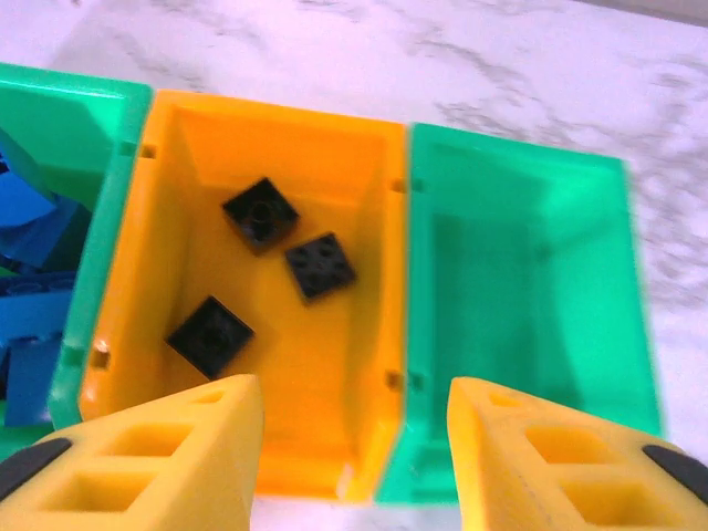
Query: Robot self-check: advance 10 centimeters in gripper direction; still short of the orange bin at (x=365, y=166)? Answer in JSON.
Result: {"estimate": true}
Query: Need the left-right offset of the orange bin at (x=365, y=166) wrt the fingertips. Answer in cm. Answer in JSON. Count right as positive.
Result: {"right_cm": 0.3}
